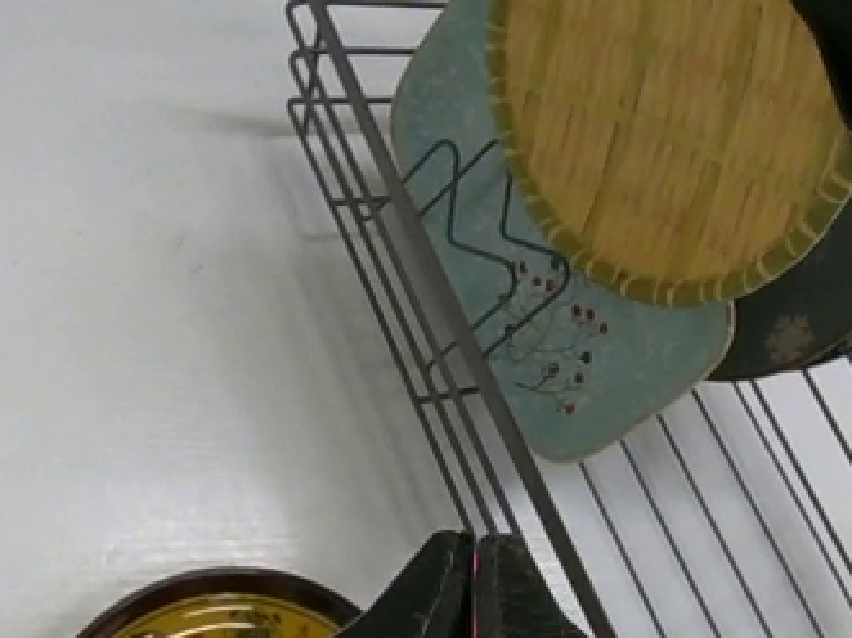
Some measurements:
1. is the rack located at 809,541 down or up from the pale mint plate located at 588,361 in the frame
down
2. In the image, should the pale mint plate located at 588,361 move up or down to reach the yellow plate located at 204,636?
down
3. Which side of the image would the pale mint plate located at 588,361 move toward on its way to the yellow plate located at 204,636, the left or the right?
left
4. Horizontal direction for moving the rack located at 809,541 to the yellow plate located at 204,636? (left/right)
left
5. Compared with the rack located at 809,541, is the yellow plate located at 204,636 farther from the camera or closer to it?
closer
